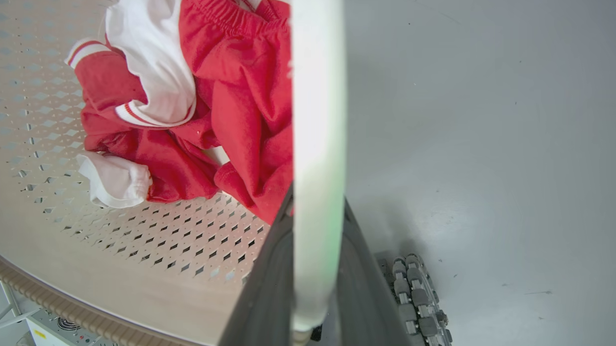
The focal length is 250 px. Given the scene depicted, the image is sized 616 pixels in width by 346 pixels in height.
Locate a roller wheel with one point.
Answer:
[416, 297]

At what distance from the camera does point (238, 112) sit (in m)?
0.190

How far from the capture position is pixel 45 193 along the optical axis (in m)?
0.215

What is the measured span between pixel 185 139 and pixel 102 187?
81 mm

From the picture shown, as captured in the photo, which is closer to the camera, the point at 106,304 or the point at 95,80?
the point at 106,304

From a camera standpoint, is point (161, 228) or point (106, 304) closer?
point (106, 304)

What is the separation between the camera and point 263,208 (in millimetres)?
201

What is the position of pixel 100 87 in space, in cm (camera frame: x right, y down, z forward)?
(-18.3, -7.5, 20.9)

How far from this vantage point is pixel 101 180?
0.686 ft

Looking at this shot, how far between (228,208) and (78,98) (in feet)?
0.640

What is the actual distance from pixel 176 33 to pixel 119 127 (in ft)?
0.340

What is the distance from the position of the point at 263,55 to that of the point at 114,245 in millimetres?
191

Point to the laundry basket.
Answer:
(117, 272)

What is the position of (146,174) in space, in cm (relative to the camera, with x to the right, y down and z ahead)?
(-15.2, 0.2, 22.8)

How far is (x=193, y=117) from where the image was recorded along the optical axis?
22.6 cm

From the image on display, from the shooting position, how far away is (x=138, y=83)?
0.686 ft

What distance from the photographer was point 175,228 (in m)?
0.213

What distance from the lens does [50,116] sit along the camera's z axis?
0.764 ft
